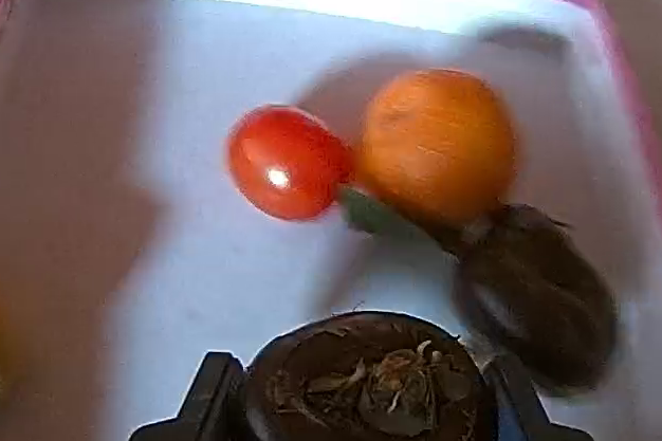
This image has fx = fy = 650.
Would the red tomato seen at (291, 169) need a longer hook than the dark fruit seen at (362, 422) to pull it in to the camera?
yes
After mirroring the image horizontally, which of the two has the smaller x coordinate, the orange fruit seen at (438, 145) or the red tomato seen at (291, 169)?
the orange fruit
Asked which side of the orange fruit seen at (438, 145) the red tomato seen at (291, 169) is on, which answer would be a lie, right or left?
right
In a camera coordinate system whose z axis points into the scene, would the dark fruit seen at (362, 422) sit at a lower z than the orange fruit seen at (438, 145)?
yes
